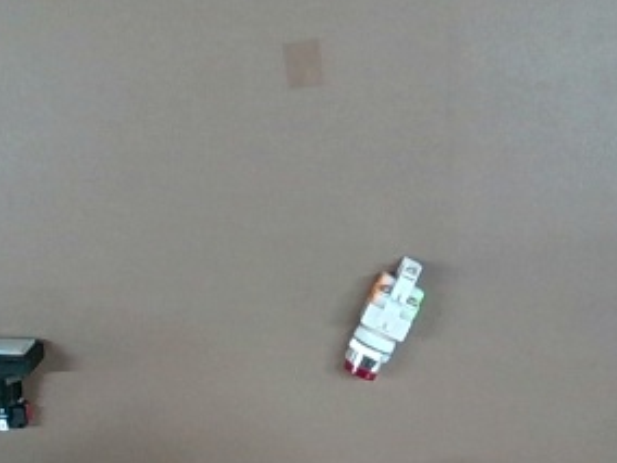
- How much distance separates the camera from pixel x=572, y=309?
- around 56 cm
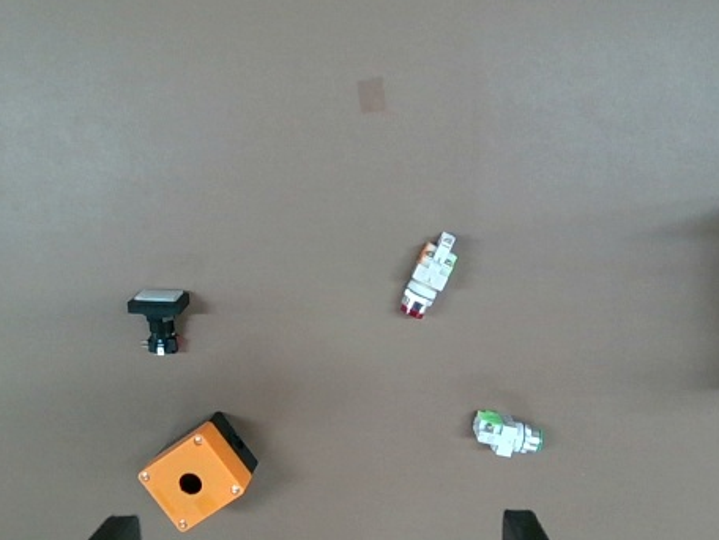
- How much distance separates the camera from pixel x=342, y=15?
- around 56 cm
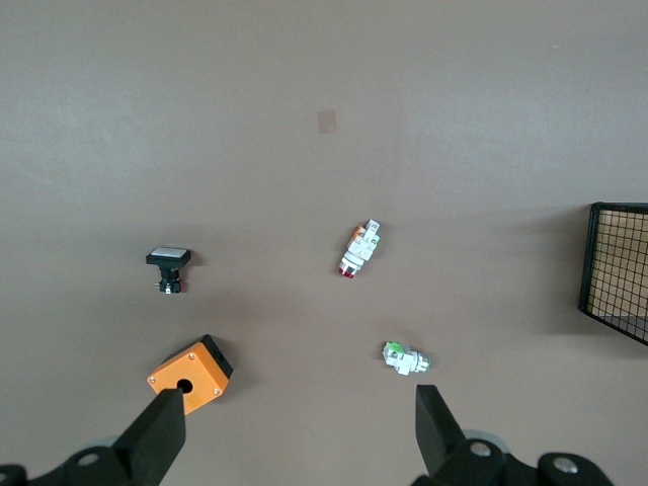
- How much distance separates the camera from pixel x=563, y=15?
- around 49 cm
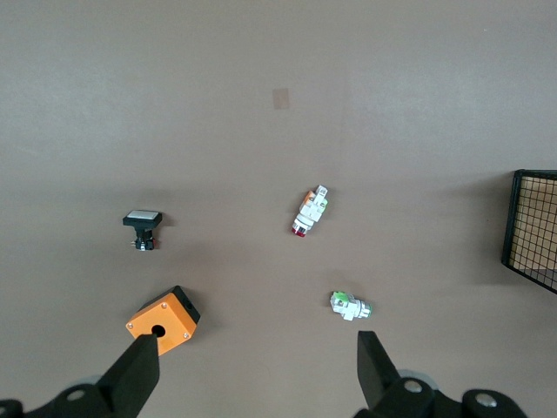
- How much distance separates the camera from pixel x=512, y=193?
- around 53 cm
